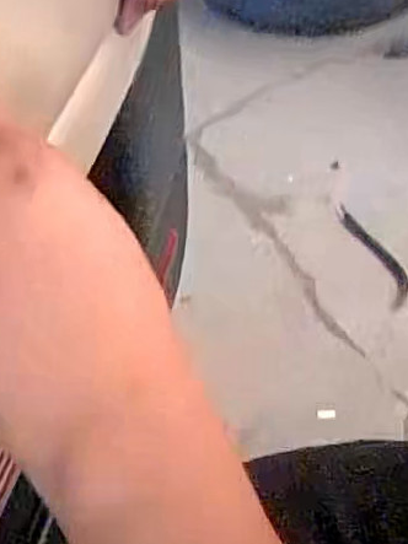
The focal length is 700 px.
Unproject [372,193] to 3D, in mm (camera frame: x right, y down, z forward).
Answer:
(327, -151, 1369)

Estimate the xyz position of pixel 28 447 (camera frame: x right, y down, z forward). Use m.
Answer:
(-0.055, 0.055, 0.215)

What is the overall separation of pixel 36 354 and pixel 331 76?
5.005 ft

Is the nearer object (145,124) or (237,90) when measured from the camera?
(145,124)

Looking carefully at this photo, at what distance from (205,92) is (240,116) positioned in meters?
0.094

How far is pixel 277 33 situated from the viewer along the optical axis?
1709 millimetres

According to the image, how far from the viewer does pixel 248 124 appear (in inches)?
59.50

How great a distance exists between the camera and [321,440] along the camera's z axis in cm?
103.4

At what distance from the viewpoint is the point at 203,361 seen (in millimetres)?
1126

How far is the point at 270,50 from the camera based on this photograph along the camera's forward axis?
1.686m

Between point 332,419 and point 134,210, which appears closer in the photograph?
point 134,210

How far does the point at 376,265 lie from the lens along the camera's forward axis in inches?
49.40

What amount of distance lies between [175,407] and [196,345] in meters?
0.934

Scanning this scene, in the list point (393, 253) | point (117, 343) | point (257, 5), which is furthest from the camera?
point (257, 5)

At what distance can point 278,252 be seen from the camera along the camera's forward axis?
1288 millimetres

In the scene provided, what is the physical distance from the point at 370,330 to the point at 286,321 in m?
0.141

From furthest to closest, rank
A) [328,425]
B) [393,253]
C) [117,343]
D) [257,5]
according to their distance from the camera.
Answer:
1. [257,5]
2. [393,253]
3. [328,425]
4. [117,343]

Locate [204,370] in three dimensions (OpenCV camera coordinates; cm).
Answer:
(0.1, 15.9, 112.0)

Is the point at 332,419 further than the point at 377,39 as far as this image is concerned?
No

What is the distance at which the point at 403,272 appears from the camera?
1.239m

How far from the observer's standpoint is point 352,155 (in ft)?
4.733

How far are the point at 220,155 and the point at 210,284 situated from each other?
0.316m

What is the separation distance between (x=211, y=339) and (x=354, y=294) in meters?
0.268
